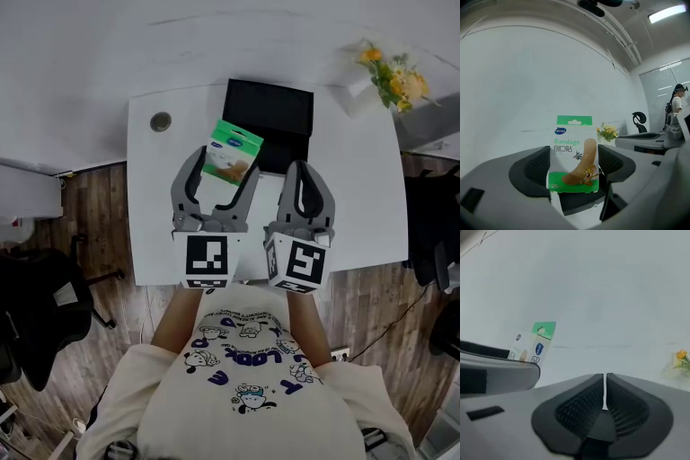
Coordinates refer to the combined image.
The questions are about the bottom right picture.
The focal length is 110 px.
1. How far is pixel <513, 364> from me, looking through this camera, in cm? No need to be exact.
10 cm
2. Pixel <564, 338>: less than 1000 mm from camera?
Yes
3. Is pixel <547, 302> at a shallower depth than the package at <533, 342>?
No
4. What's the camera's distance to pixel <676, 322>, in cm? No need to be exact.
33 cm
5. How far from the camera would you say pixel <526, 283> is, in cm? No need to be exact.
56 cm
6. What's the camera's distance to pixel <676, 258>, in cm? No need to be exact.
29 cm
